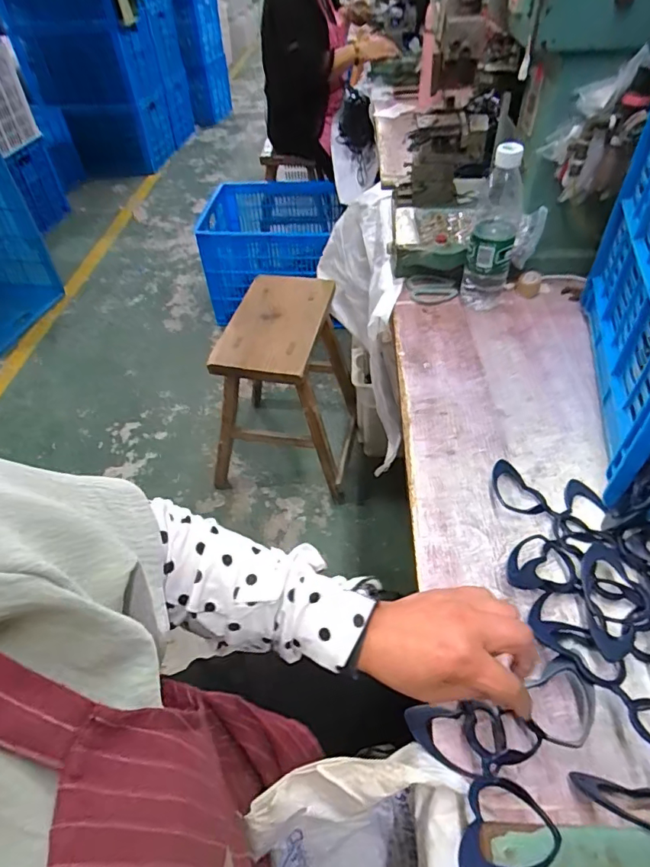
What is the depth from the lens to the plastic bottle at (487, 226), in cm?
71.8
